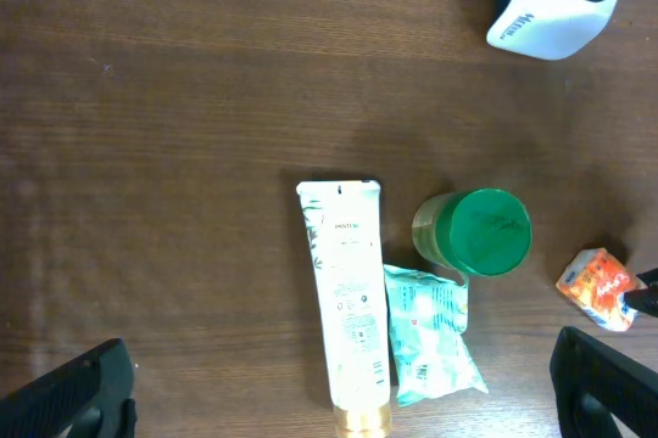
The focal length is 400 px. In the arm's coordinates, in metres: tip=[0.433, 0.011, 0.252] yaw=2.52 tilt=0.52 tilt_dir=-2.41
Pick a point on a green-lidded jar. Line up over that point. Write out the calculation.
Green-lidded jar: at (473, 224)
Going straight down, the gripper lands at: (294, 272)
Error right in the image ≈ 0.127 m
Error up in the image ≈ 0.041 m
Image right, in the arm's axes = (cos(yaw), sin(yaw)) = (cos(2.52), sin(2.52)) = (-0.813, 0.582)
Image up, in the arm's axes = (-sin(yaw), cos(yaw)) = (-0.582, -0.813)
Move = error right · image right + error up · image up = 0.127 · (-0.813, 0.582) + 0.041 · (-0.582, -0.813) = (-0.127, 0.041) m
Target = tip + move = (0.433, 0.011) + (-0.127, 0.041) = (0.306, 0.052) m
Distance to move = √((-0.127)² + 0.041²) = 0.133 m
Already lined up (within 0.02 m)? 0.133 ≥ 0.02, so no
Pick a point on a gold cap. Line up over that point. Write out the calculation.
Gold cap: at (357, 419)
Going straight down, the gripper lands at: (294, 272)
Error right in the image ≈ 0.051 m
Error up in the image ≈ -0.114 m
Image right, in the arm's axes = (cos(yaw), sin(yaw)) = (cos(2.52), sin(2.52)) = (-0.813, 0.582)
Image up, in the arm's axes = (-sin(yaw), cos(yaw)) = (-0.582, -0.813)
Move = error right · image right + error up · image up = 0.051 · (-0.813, 0.582) + (-0.114) · (-0.582, -0.813) = (0.025, 0.122) m
Target = tip + move = (0.433, 0.011) + (0.025, 0.122) = (0.458, 0.133) m
Distance to move = √(0.025² + 0.122²) = 0.125 m
Already lined up (within 0.02 m)? 0.125 ≥ 0.02, so no
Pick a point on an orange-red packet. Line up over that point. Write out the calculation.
Orange-red packet: at (595, 281)
Going straight down, the gripper lands at: (294, 272)
Error right in the image ≈ 0.278 m
Error up in the image ≈ -0.006 m
Image right, in the arm's axes = (cos(yaw), sin(yaw)) = (cos(2.52), sin(2.52)) = (-0.813, 0.582)
Image up, in the arm's axes = (-sin(yaw), cos(yaw)) = (-0.582, -0.813)
Move = error right · image right + error up · image up = 0.278 · (-0.813, 0.582) + (-0.006) · (-0.582, -0.813) = (-0.223, 0.167) m
Target = tip + move = (0.433, 0.011) + (-0.223, 0.167) = (0.210, 0.178) m
Distance to move = √((-0.223)² + 0.167²) = 0.279 m
Already lined up (within 0.02 m)? 0.279 ≥ 0.02, so no
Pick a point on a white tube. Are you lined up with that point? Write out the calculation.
White tube: at (340, 202)
Going straight down, the gripper lands at: (294, 272)
Error right in the image ≈ 0.037 m
Error up in the image ≈ 0.061 m
Image right, in the arm's axes = (cos(yaw), sin(yaw)) = (cos(2.52), sin(2.52)) = (-0.813, 0.582)
Image up, in the arm's axes = (-sin(yaw), cos(yaw)) = (-0.582, -0.813)
Move = error right · image right + error up · image up = 0.037 · (-0.813, 0.582) + 0.061 · (-0.582, -0.813) = (-0.066, -0.028) m
Target = tip + move = (0.433, 0.011) + (-0.066, -0.028) = (0.367, -0.017) m
Distance to move = √((-0.066)² + (-0.028)²) = 0.072 m
Lined up (within 0.02 m)? 0.072 ≥ 0.02, so no
